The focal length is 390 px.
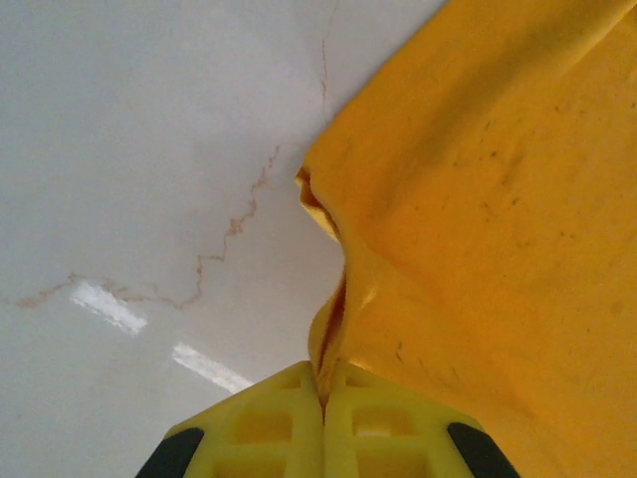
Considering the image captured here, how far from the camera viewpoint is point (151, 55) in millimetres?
153

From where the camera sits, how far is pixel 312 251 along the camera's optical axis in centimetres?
18.3

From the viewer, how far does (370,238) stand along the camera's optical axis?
179mm

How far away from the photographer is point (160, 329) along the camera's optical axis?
0.17 m

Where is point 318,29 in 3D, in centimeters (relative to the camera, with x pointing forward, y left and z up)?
(16.4, 0.0, 8.8)

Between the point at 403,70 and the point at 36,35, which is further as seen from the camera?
the point at 403,70

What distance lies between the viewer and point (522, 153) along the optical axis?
0.610 feet

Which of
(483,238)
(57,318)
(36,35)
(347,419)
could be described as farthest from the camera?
(483,238)

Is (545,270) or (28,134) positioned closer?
(28,134)

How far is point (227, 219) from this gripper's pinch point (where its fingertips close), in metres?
0.10

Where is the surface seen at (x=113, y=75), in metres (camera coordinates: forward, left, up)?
(0.152, 0.080, 0.064)

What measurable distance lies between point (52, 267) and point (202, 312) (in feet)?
0.21

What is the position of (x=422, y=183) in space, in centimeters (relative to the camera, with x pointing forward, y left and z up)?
(17.9, -4.7, 2.5)

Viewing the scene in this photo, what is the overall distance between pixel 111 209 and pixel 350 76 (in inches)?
4.57

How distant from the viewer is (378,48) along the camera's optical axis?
0.17 meters

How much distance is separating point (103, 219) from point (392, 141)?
12.9 centimetres

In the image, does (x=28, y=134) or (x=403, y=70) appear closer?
(x=28, y=134)

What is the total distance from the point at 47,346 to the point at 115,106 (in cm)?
10.5

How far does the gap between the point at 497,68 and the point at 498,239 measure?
0.08 meters

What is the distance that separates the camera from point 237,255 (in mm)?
176

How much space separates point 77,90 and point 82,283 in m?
0.08

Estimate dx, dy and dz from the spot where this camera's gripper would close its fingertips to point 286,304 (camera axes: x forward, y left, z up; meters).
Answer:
(0.091, 0.017, 0.004)

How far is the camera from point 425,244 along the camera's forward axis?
0.607 feet

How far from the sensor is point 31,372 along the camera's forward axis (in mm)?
166

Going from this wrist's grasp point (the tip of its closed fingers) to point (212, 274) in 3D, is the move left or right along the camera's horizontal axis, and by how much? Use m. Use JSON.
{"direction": "left", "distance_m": 0.049}

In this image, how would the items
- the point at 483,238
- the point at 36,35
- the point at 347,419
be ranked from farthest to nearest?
the point at 483,238, the point at 36,35, the point at 347,419

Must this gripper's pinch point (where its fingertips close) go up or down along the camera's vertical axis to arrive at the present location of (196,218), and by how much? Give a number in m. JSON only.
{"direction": "up", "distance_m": 0.043}
